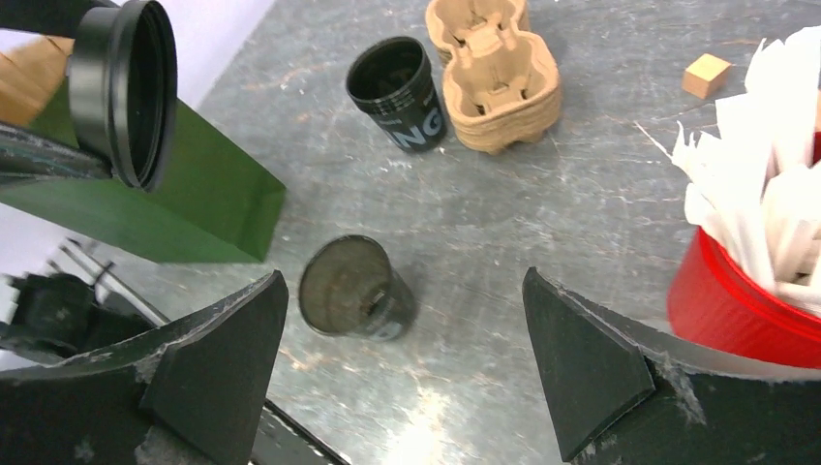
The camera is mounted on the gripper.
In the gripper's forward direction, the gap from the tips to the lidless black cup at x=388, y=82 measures 354 mm.
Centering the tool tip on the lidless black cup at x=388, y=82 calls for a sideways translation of 21 mm left.
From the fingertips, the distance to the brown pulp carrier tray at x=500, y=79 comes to 353 mm.
